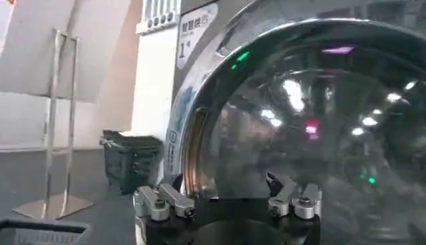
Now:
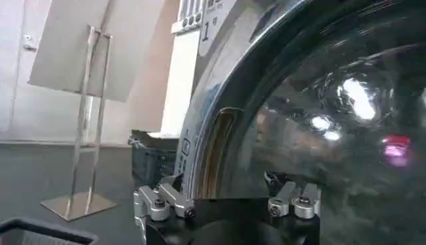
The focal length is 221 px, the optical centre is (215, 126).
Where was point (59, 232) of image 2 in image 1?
[50, 226]
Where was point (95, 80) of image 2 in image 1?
[64, 83]
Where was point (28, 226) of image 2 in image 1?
[17, 224]
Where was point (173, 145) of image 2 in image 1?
[146, 142]
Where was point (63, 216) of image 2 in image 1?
[40, 219]
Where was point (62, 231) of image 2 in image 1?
[53, 225]
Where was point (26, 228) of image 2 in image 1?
[15, 226]
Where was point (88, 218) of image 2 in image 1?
[68, 218]
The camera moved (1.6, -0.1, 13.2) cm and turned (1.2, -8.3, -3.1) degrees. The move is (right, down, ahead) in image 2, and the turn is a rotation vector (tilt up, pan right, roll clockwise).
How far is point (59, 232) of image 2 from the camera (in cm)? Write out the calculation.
Match in image 1: (50, 226)
Lens distortion: small
Without the rotation = (50, 226) rotated by (-1.2, 8.3, 3.1) degrees = (89, 215)
Shift in x = 89 − 59 = 30 px
Pixels from centre = 89 − 215 = -126 px
Depth = (focal length × move right − pixels from centre × move ahead) ÷ shift = (221 × 1.6 − (-126) × 13.2) ÷ 30 = (353.6 − (-1663.2)) ÷ 30 = 2016.8 ÷ 30 = 67.2 cm
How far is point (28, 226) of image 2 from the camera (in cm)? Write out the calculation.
Match in image 1: (17, 224)
Lens distortion: small
Without the rotation = (17, 224) rotated by (-1.2, 8.3, 3.1) degrees = (63, 210)
Shift in x = 63 − 28 = 35 px
Pixels from centre = 63 − 215 = -152 px
Depth = (focal length × move right − pixels from centre × move ahead) ÷ shift = (221 × 1.6 − (-152) × 13.2) ÷ 35 = (353.6 − (-2006.4)) ÷ 35 = 2360 ÷ 35 = 67.4 cm
